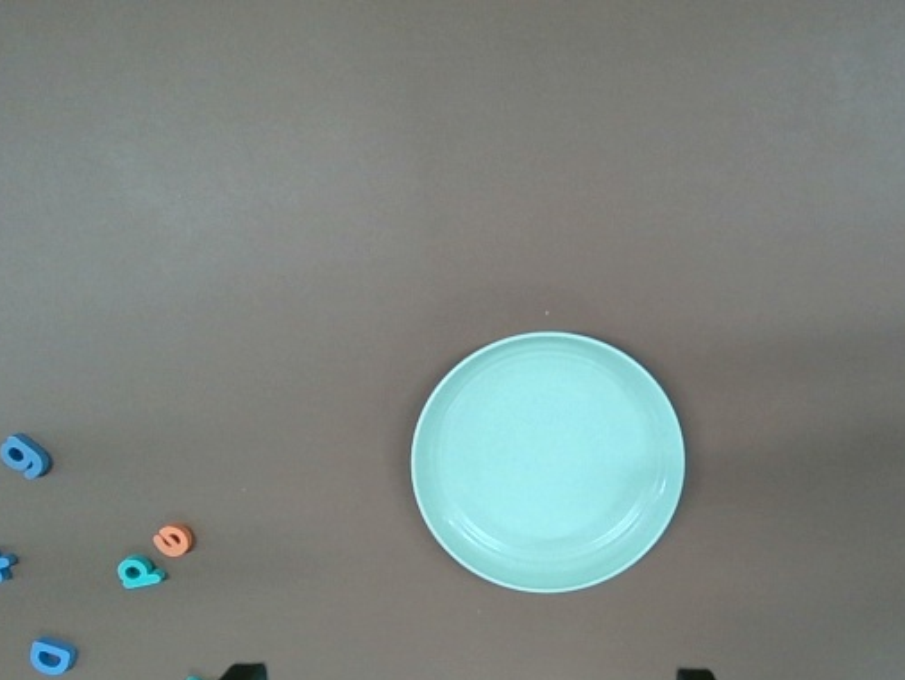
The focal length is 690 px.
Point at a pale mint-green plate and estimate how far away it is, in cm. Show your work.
Location: (546, 439)
Edges: (412, 461), (684, 461)
Size in the image = 684 - 412 = 272 px
Actual size ≈ 19.7 cm
Depth = focal length · actual size / size in the image = 690 · 19.7 / 272 = 50.0 cm
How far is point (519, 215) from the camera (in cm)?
47.8
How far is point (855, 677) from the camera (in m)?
0.575
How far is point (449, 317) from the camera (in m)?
0.497
